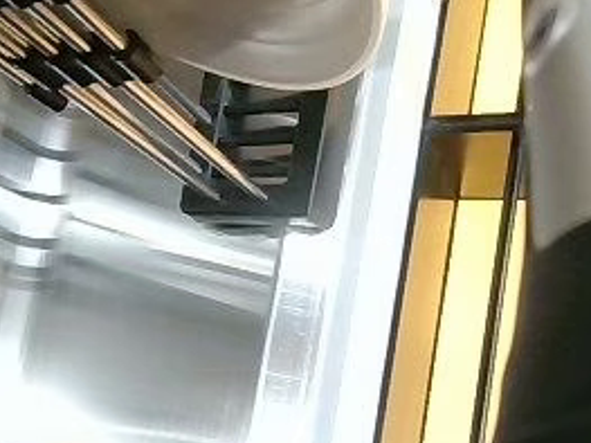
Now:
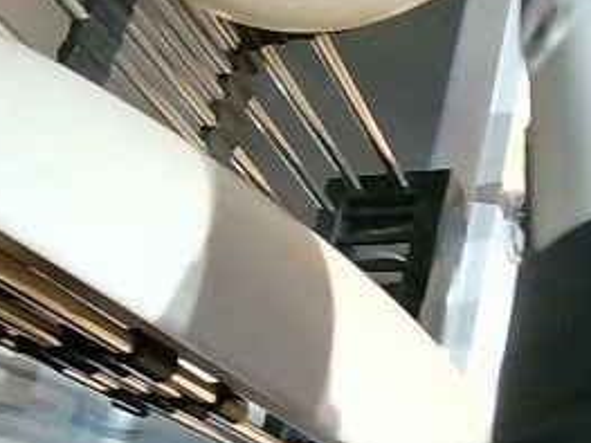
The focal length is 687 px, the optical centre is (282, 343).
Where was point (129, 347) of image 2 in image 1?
out of view
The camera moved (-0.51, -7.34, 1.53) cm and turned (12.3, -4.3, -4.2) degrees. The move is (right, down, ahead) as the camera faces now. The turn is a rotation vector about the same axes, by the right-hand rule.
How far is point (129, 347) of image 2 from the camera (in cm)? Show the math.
In image 1: out of view, so can't triangulate
Estimated depth ≈ 20.9 cm
